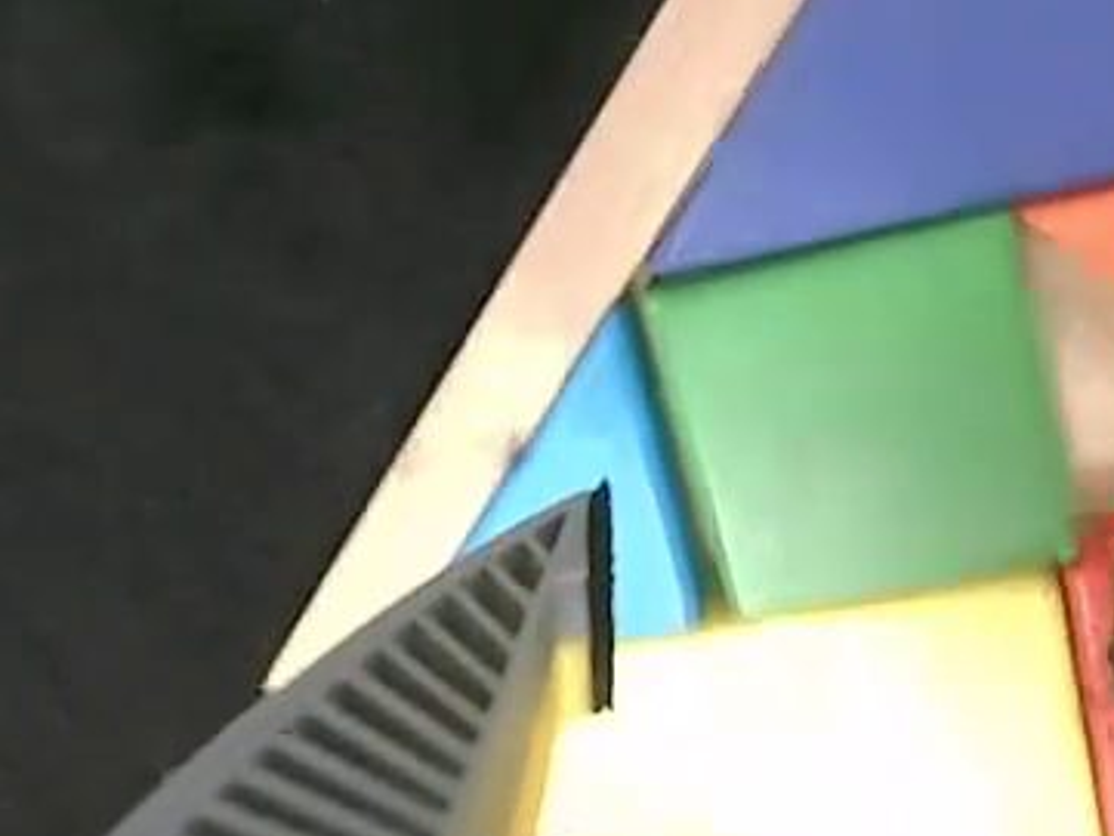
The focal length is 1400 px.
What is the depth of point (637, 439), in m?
0.137
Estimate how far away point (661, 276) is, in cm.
13.1
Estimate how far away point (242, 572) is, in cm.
14.7
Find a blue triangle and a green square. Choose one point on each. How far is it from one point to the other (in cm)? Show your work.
Blue triangle: pixel (992, 47), depth ≈ 12.1 cm
Green square: pixel (859, 399), depth ≈ 13.3 cm
Offset in the image plane ≈ 3.3 cm
Depth offset = 13.3 − 12.1 = 1.2 cm
Total distance = √(offset in the image plane² + depth offset²) = √(3.3² + 1.2²) = 3.5 cm
